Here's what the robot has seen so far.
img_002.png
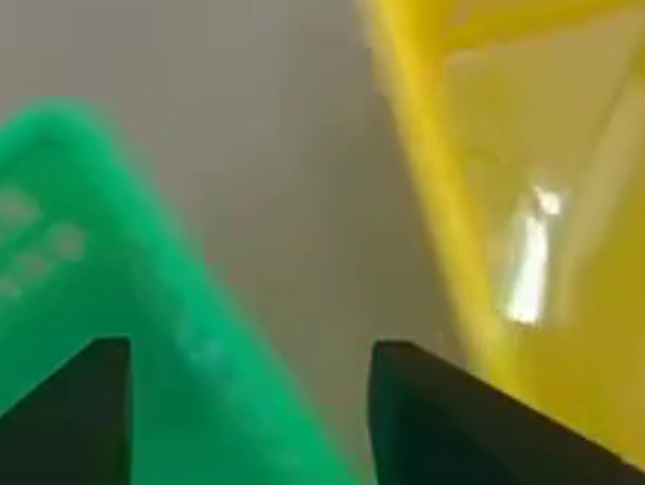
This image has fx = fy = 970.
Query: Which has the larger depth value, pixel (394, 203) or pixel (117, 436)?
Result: In this photo, of pixel (394, 203) and pixel (117, 436), the more distant one is pixel (394, 203).
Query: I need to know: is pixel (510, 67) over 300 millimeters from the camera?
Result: no
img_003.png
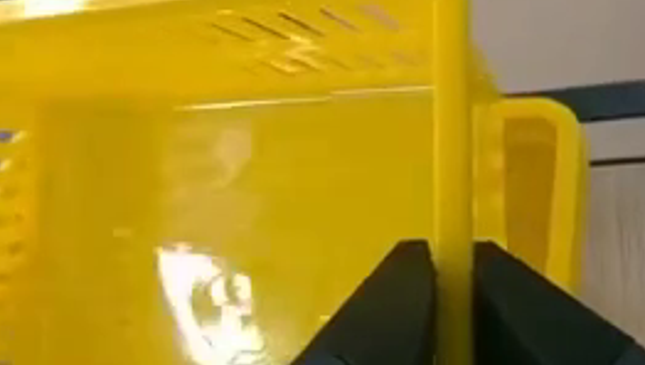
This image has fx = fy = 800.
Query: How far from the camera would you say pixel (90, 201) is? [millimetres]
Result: Measured from the camera, pixel (90, 201) is 190 millimeters away.
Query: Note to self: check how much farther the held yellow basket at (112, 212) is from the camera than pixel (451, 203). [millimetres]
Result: The difference in camera distance, the held yellow basket at (112, 212) minus pixel (451, 203), is 90 millimeters.
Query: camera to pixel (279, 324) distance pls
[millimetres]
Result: The scene depth at pixel (279, 324) is 170 millimeters.
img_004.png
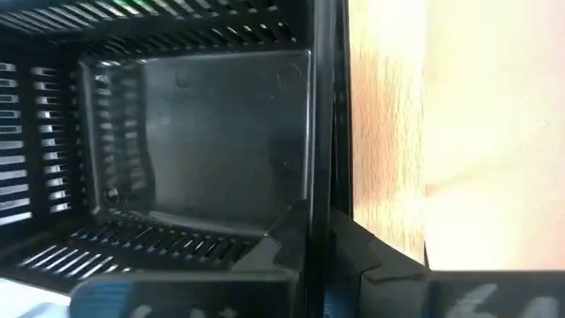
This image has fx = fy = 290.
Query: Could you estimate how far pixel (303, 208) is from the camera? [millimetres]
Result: From the lens, pixel (303, 208) is about 96 millimeters away.
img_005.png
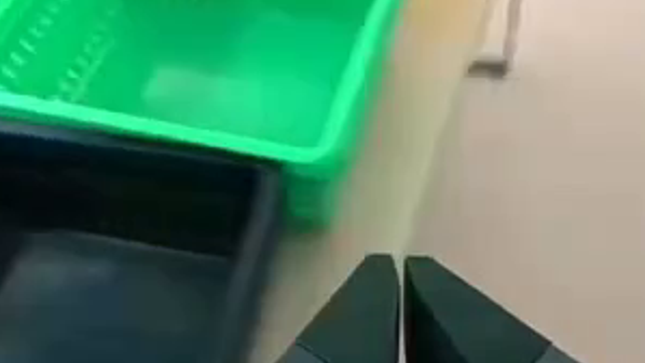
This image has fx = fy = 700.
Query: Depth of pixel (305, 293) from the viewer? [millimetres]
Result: Pixel (305, 293) is at a depth of 268 millimeters.
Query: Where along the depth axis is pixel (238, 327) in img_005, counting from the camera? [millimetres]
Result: The camera is separated from pixel (238, 327) in img_005 by 222 millimeters.
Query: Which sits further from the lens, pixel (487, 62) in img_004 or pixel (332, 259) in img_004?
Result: Comparing pixel (332, 259) in img_004 with pixel (487, 62) in img_004, the object at greater depth is pixel (487, 62) in img_004.
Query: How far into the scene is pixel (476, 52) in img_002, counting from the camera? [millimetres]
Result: The camera sees pixel (476, 52) in img_002 at a depth of 202 millimeters.
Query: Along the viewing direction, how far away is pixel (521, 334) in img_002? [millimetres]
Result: From the lens, pixel (521, 334) in img_002 is about 198 millimeters away.
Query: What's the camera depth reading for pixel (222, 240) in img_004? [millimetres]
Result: From where the picture was taken, pixel (222, 240) in img_004 is about 224 millimeters away.
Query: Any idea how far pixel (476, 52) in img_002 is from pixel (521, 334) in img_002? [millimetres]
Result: Straight-line distance, pixel (476, 52) in img_002 to pixel (521, 334) in img_002: 57 millimeters.
